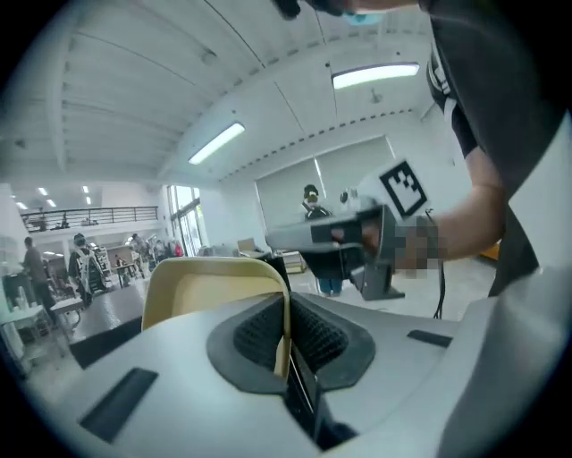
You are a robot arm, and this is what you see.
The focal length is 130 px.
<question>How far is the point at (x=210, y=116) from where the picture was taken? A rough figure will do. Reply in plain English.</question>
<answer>That's 1.5 meters.</answer>
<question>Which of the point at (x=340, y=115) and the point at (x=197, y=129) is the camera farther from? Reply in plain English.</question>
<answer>It's the point at (x=340, y=115).</answer>
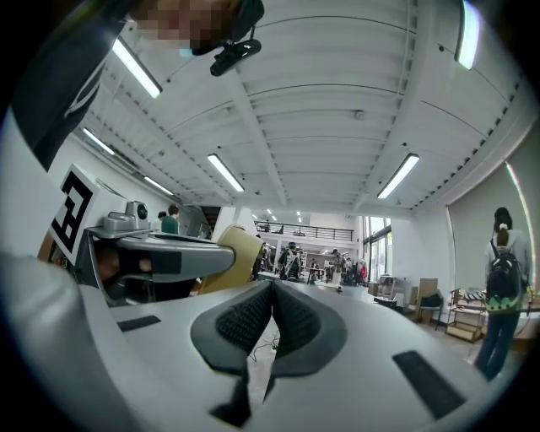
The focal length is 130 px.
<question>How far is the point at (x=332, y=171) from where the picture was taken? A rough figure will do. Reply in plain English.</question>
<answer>That's 2.3 meters.</answer>
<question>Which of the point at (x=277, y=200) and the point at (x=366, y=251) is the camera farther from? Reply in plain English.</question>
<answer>It's the point at (x=366, y=251).</answer>
